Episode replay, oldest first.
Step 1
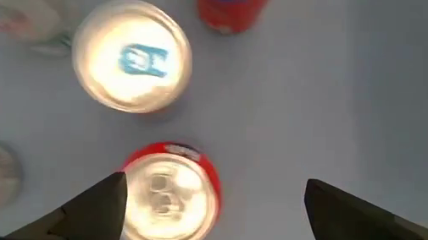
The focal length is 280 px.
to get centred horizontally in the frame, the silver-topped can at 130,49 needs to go right.
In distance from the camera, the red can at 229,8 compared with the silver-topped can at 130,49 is farther.
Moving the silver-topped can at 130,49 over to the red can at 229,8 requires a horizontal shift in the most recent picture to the right.
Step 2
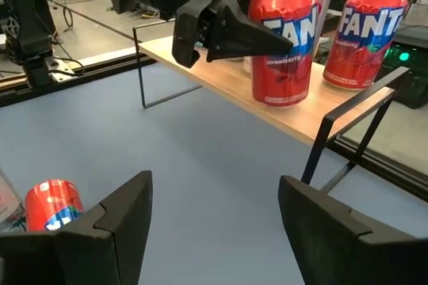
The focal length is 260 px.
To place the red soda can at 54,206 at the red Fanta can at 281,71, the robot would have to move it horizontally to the right in the image.
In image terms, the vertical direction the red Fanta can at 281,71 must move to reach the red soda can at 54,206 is down.
